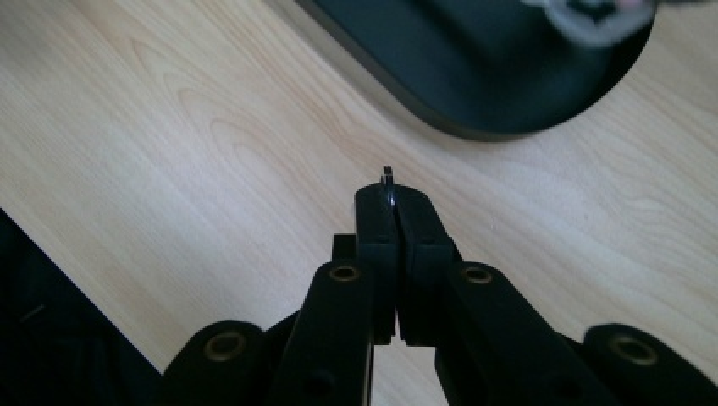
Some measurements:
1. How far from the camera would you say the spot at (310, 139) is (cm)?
23.1
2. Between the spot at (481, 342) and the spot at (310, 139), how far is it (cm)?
19.1
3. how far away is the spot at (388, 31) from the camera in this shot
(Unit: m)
0.230
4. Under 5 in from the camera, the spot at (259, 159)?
nope
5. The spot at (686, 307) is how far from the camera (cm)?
22.0
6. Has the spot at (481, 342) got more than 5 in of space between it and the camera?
nope
